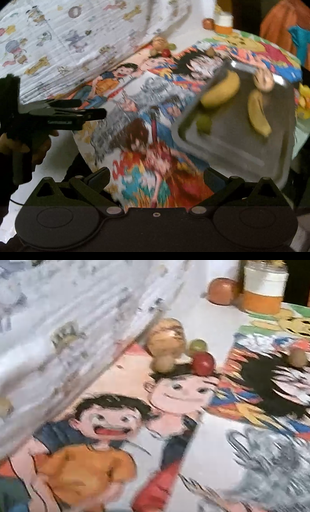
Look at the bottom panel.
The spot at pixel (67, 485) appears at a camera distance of 24 centimetres.
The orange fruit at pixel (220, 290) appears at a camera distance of 68 centimetres.
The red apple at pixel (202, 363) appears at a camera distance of 39 centimetres.
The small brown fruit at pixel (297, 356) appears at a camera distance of 42 centimetres.
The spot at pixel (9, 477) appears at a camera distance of 24 centimetres.
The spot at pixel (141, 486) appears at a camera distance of 24 centimetres.
